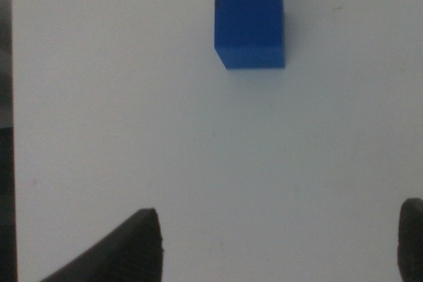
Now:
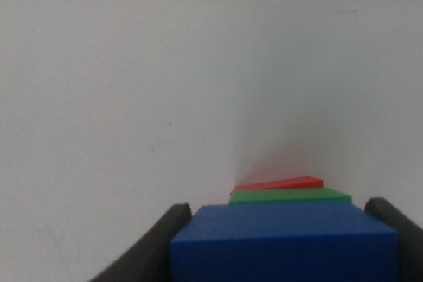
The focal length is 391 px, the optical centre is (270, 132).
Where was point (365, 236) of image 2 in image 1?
on the gripper
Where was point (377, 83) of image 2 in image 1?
out of view
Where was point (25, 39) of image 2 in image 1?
[419, 112]
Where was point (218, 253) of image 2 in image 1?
moved
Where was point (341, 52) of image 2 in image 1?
out of view
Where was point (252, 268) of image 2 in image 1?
moved
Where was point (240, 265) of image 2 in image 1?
moved
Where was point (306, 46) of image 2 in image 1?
out of view
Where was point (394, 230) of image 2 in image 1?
on the gripper
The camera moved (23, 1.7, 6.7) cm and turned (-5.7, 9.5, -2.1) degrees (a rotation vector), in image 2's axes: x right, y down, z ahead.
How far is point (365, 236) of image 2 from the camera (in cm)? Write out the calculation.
Same point in image 1: it moves with the camera, so can't triangulate
Estimated depth ≈ 10.0 cm
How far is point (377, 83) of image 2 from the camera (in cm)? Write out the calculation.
Same point in image 1: out of view, so can't triangulate
Estimated depth ≈ 28.0 cm
